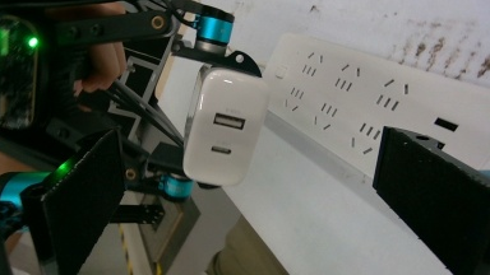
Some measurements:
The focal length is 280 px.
If the white power adapter and the white plug block at (346,93) were swept leftward together in the camera's view, which of the white plug block at (346,93) or the white power adapter would be at the back, liable to be bumped from behind?
A. the white plug block
B. the white power adapter
=> A
If the white plug block at (346,93) and the white power adapter were packed into a tray keeping their left-to-right order from the photo, which end would the white power adapter go in, right or left?
A. right
B. left
=> B
Suppose a depth sensor read the white power adapter as exactly as far away as the white plug block at (346,93), and the reading for the white plug block at (346,93) was accurate. Was the reading for the white power adapter too low or too high?
A. too low
B. too high
=> B
By the rule that equal-sized things look smaller with distance, which of two equal-sized objects at these positions would seem smallest, the white plug block at (346,93) or the white power adapter?
A. the white power adapter
B. the white plug block
=> B
